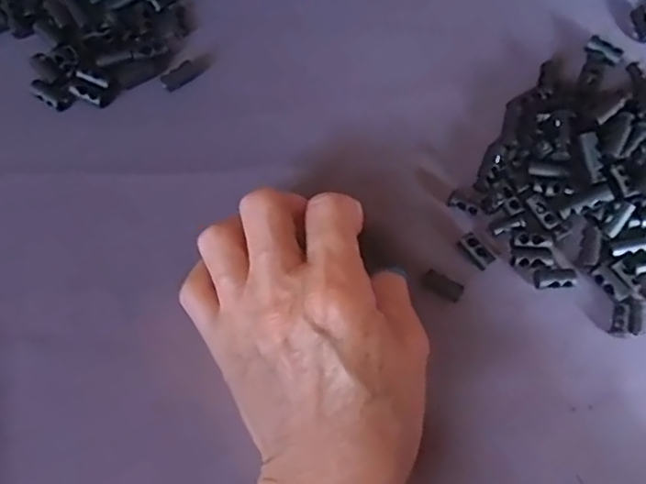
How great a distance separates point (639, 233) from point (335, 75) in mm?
169

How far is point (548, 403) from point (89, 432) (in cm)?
20.6

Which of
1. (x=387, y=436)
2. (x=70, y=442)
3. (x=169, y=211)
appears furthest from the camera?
(x=169, y=211)

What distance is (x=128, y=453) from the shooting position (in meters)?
0.266

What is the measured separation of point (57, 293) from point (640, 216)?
0.280 metres

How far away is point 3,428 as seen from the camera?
0.883 feet

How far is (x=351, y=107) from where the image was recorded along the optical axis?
0.309 m

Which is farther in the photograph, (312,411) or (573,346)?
(573,346)

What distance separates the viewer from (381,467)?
221mm

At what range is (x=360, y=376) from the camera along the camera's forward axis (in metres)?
0.222

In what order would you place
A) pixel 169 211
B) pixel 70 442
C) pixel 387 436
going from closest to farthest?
pixel 387 436
pixel 70 442
pixel 169 211

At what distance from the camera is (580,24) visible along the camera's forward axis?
0.321 meters

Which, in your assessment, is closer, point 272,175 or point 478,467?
point 478,467

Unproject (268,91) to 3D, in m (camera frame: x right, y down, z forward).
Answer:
(-0.028, -0.077, 0.309)

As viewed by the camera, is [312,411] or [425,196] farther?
[425,196]

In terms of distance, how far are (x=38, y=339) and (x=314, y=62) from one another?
0.626ft

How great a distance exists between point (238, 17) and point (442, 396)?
0.217 meters

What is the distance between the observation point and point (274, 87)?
31.0 centimetres

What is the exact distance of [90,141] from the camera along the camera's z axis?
0.299 metres

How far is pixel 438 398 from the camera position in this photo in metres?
0.275

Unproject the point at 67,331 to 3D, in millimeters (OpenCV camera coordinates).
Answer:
(-118, 41, 280)

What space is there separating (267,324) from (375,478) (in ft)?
0.227

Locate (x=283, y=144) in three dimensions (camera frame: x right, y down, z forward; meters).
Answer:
(-0.020, -0.049, 0.302)
